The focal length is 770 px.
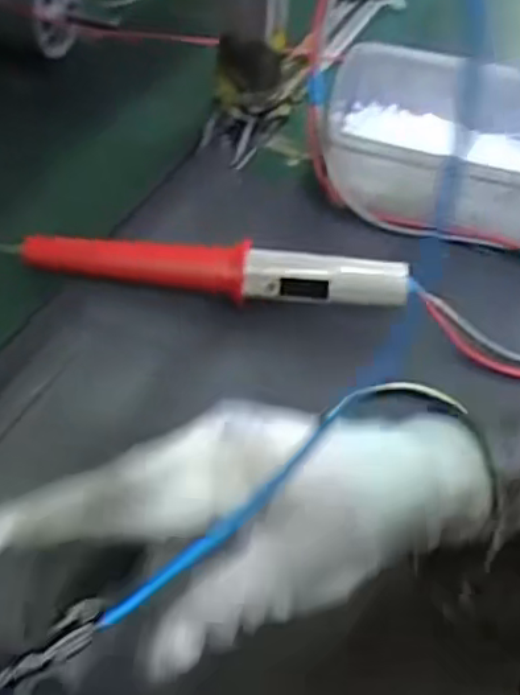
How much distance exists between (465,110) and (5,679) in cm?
58.0

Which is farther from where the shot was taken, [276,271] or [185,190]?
[185,190]

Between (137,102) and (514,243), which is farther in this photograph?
(137,102)

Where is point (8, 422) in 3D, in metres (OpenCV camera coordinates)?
(-0.144, 0.043, 0.438)

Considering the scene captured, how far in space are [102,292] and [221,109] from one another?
0.690ft

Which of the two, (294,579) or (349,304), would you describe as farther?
(349,304)

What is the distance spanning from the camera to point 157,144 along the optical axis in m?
0.659

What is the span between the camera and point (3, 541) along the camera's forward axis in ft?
0.754

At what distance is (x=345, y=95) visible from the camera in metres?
0.661

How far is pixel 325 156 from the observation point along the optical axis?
56.5 centimetres

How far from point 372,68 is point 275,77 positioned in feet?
0.277

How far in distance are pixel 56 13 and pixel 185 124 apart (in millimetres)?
173

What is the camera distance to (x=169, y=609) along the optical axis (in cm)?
25.4

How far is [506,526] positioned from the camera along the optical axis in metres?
0.279

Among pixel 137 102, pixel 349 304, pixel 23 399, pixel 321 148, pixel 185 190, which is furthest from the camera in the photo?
pixel 137 102

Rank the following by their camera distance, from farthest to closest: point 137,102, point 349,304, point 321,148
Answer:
point 137,102 → point 321,148 → point 349,304

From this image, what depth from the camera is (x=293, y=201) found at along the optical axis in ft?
2.004

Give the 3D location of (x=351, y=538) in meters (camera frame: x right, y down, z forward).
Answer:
(0.032, 0.066, 0.260)

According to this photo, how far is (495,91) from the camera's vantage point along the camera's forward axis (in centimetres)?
64.0

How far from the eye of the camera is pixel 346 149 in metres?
0.551

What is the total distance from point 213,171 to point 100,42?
0.671 feet

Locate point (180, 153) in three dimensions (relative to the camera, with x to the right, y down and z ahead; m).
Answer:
(-0.066, -0.161, 0.647)

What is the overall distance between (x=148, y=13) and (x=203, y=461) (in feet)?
2.341
